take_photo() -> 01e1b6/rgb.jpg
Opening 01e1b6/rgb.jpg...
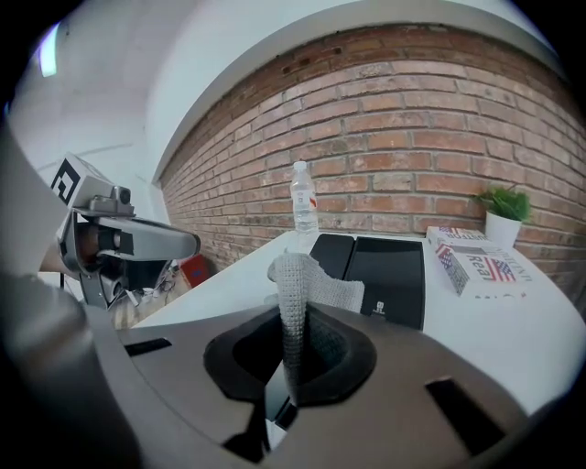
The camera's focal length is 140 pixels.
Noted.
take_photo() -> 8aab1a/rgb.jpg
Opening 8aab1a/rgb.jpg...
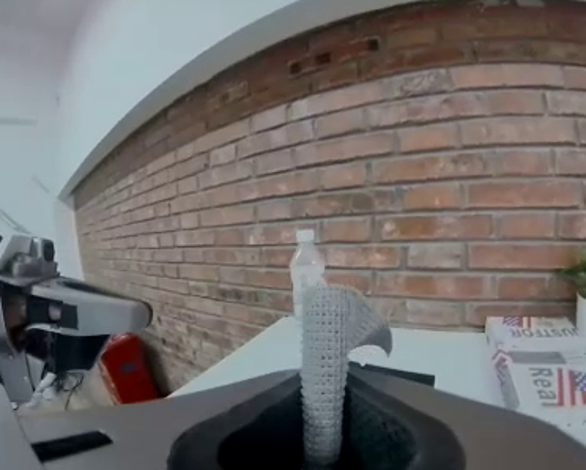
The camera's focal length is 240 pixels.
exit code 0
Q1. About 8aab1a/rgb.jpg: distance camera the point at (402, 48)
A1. It's 40.3 cm away.

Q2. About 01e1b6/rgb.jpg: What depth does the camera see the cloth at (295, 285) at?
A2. Approximately 8.5 cm.

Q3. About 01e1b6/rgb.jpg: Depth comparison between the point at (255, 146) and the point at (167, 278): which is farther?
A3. The point at (167, 278) lies farther out.

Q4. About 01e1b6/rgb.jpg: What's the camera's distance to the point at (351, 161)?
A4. I'd say 36.2 cm.

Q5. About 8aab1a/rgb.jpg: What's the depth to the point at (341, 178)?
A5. Roughly 50.7 cm from the viewpoint.

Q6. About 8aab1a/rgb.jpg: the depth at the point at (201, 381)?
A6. That's 36.2 cm.

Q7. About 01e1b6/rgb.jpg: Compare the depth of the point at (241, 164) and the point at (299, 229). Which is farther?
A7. My answer is the point at (241, 164).

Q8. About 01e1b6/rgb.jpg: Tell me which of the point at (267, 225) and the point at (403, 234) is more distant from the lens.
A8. The point at (267, 225) is further.

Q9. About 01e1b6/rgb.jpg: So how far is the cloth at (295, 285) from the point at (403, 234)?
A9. ~42.0 cm

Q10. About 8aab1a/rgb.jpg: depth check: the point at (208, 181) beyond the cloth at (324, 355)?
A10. yes

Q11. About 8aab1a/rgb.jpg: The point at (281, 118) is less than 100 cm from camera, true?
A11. yes

